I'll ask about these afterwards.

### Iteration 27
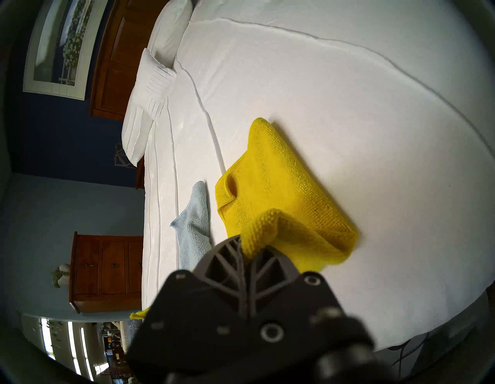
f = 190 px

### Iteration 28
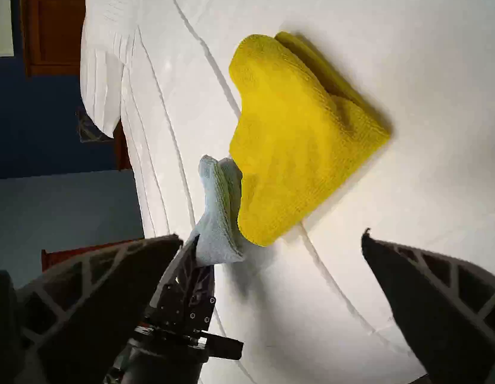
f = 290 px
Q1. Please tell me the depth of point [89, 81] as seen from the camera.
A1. Approximately 1.371 meters

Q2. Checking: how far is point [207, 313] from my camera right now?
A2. Approximately 0.285 meters

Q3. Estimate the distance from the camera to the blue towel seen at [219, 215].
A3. Approximately 0.283 meters

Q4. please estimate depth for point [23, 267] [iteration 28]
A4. Approximately 2.039 meters

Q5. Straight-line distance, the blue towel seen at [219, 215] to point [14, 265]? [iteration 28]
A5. Approximately 2.504 meters

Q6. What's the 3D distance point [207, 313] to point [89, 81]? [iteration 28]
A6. Approximately 1.475 meters

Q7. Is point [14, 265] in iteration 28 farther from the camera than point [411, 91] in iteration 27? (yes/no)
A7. Yes

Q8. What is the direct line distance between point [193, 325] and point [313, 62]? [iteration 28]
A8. Approximately 0.253 meters

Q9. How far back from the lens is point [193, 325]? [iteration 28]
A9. Approximately 0.275 meters

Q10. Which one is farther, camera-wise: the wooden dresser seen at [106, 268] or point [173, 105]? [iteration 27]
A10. The wooden dresser seen at [106, 268]

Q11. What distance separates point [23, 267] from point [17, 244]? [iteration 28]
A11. Approximately 0.219 meters

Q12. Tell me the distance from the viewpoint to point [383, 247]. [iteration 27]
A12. Approximately 0.112 meters

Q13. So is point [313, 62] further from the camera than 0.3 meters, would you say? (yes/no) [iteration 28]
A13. No

